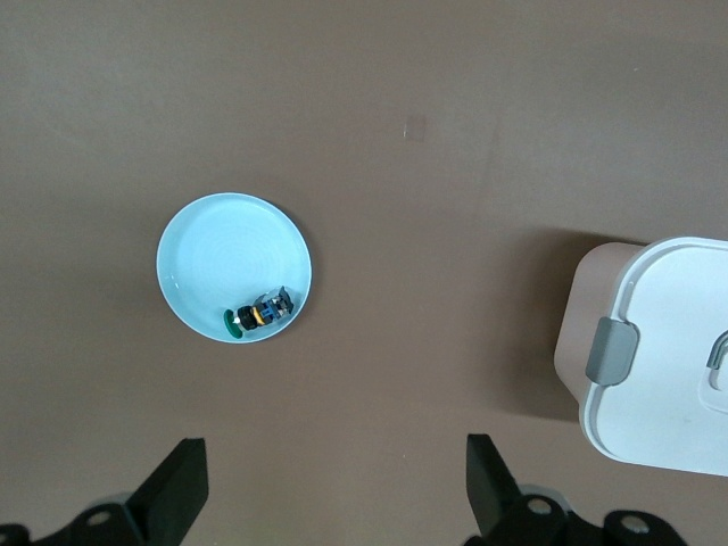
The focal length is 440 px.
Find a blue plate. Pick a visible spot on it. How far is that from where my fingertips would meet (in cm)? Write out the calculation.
Where the fingertips would meet: pixel (339, 444), depth: about 16.4 cm
Blue plate: pixel (229, 249), depth: about 54.0 cm
Forward = object depth - fingertip depth = 54.0 - 16.4 = 37.6 cm
Right of the fingertips: about -15.9 cm
Down from the fingertips: about -9.7 cm
Distance = sqrt(forward^2 + right^2 + down^2) = sqrt(37.6^2 + (-15.9)^2 + (-9.7)^2) = 42.0 cm
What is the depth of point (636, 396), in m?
0.430
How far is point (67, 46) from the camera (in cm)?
48.9
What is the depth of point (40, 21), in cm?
48.3
